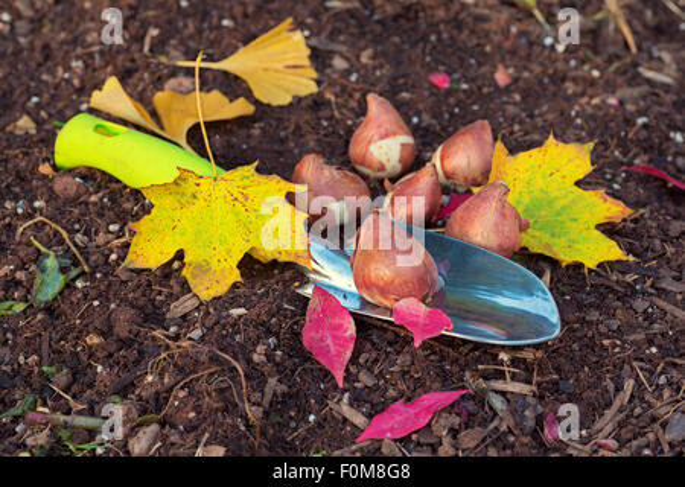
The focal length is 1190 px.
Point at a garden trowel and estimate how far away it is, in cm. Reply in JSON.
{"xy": [458, 294], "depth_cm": 67.0}
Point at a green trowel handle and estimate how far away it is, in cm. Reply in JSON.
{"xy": [124, 152], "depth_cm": 73.0}
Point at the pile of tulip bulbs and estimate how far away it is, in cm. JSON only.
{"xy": [408, 203], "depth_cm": 70.6}
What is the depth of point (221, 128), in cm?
80.0
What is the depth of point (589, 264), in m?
0.695
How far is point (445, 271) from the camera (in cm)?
67.9
